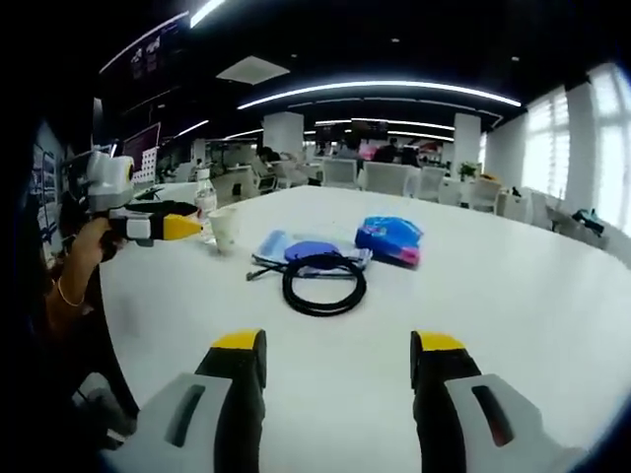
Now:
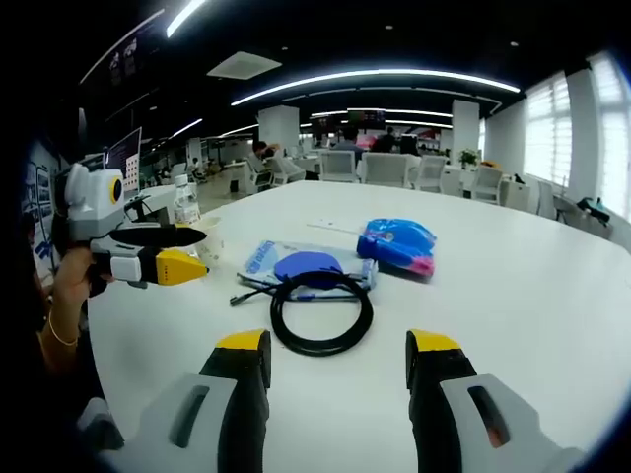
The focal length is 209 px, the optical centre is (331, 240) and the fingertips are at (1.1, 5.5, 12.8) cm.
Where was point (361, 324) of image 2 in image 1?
[356, 294]
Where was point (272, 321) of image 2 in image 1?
[283, 289]
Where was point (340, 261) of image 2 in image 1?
[340, 249]
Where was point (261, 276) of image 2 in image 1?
[273, 257]
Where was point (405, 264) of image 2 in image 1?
[395, 253]
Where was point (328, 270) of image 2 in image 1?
[330, 254]
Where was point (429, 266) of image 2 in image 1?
[416, 255]
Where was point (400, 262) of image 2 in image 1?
[391, 251]
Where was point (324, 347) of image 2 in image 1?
[325, 308]
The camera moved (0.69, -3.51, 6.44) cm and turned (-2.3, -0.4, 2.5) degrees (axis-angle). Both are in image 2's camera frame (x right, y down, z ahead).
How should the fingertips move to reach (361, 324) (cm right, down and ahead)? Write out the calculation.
Same point in image 1: (356, 294)
Lens distortion: too large to triangulate
Depth ≈ 22.5 cm
Right of the camera ≈ 3.4 cm
Down from the camera ≈ 9.7 cm
Offset = (right, down, depth) - fingertips = (3.4, 9.7, 22.5) - (1.1, 5.5, 12.8) = (2.3, 4.2, 9.7) cm
Between the fingers? no
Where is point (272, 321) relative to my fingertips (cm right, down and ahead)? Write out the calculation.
Same point in image 1: (283, 289)
Lens distortion: too large to triangulate
Depth ≈ 23.1 cm
Right of the camera ≈ -7.1 cm
Down from the camera ≈ 9.8 cm
Offset = (right, down, depth) - fingertips = (-7.1, 9.8, 23.1) - (1.1, 5.5, 12.8) = (-8.2, 4.3, 10.3) cm
Between the fingers? no
